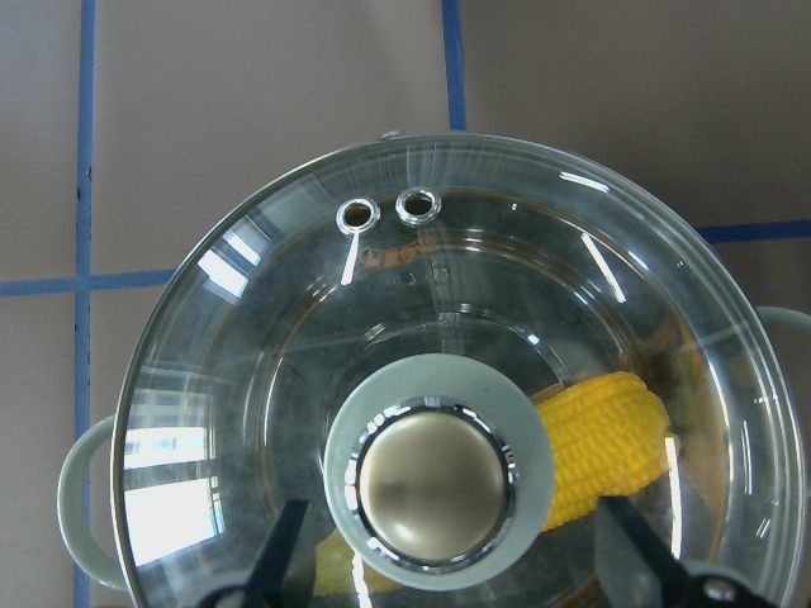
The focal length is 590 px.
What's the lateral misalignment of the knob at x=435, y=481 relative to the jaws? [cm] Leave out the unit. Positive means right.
-0.5
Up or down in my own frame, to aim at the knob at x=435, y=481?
up
